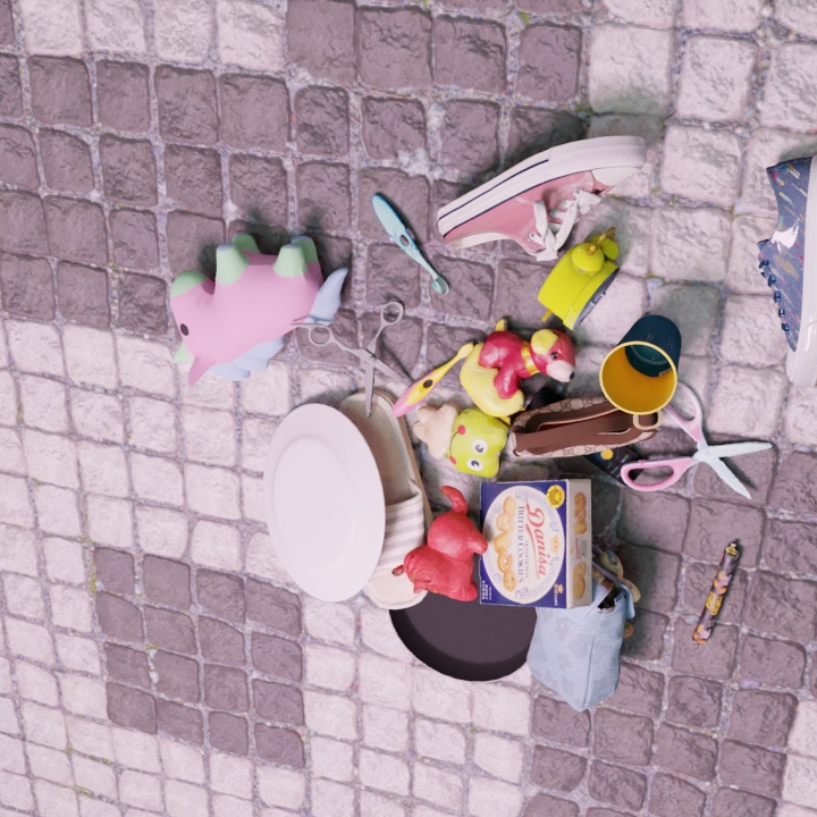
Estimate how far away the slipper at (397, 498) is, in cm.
126.4
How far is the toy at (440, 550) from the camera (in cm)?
121.5
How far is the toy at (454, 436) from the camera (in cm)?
123.0
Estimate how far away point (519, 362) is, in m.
1.130
